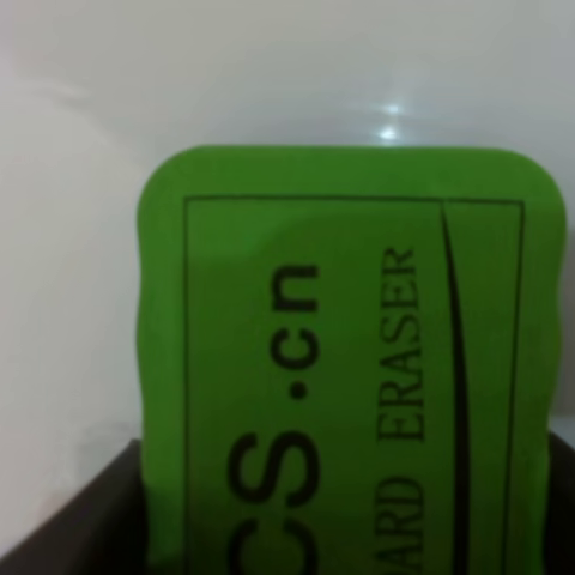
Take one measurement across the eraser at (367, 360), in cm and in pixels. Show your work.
Real size ≈ 5.1 cm
Opposite edges: (138, 360), (558, 360)
Size in the image = 558 − 138 = 420 px
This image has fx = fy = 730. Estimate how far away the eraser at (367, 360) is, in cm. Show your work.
Depth = focal length × real size ÷ size in the image = 730 × 5.1 ÷ 420 = 8.9 cm
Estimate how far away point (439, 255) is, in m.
0.09
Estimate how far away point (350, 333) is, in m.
0.09
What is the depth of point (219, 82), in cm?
11.8
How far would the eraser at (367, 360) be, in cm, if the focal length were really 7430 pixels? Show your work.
Depth = focal length × real size ÷ size in the image = 7430 × 5.1 ÷ 420 = 90.2 cm
